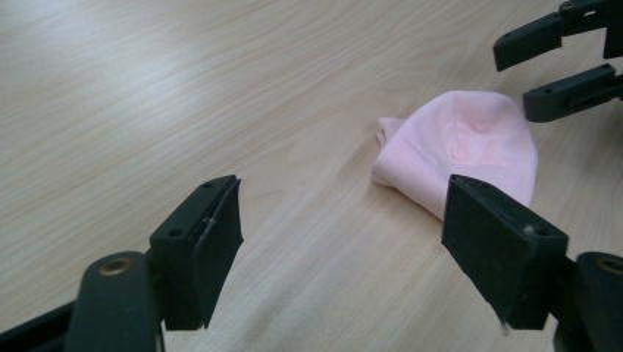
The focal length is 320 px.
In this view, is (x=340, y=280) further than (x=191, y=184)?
No

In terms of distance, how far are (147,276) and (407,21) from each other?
0.329 meters

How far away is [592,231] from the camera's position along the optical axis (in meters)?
0.191

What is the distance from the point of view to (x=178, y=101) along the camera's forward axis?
0.735ft

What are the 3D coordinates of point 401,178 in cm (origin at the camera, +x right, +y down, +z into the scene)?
(4.9, 0.1, 17.4)

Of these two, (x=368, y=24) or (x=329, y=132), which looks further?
(x=368, y=24)

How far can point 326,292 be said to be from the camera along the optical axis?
15.9 centimetres

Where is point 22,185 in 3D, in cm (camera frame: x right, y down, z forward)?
(-16.2, 0.5, 17.7)

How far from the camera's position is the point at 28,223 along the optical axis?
165mm

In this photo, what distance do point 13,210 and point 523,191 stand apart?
279mm

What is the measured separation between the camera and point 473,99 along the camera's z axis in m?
0.201

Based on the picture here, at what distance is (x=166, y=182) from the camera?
7.34 inches

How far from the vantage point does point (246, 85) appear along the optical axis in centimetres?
24.0

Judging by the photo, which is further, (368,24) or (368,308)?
(368,24)

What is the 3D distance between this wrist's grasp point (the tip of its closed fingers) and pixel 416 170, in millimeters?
74

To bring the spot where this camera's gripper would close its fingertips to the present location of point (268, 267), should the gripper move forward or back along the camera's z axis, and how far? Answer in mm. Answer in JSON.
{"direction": "forward", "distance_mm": 50}

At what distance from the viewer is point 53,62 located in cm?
23.7

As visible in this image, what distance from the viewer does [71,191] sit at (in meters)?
0.178

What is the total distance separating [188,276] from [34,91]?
23.6 cm

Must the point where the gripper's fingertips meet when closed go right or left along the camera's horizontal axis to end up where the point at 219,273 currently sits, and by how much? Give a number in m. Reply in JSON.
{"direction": "left", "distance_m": 0.034}

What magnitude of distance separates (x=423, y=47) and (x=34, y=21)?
1.087 feet

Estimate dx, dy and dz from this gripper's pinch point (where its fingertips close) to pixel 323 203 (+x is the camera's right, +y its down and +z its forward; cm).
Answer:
(-0.2, 0.8, 7.4)

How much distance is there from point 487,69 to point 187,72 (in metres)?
0.251

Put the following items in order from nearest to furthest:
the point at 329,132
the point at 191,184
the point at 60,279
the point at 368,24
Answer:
1. the point at 60,279
2. the point at 191,184
3. the point at 329,132
4. the point at 368,24

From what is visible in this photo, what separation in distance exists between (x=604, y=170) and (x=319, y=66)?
0.218m

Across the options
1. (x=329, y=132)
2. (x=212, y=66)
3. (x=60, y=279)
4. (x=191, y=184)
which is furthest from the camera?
(x=212, y=66)

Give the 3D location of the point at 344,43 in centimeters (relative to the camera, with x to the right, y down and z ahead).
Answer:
(2.9, -11.8, 28.2)
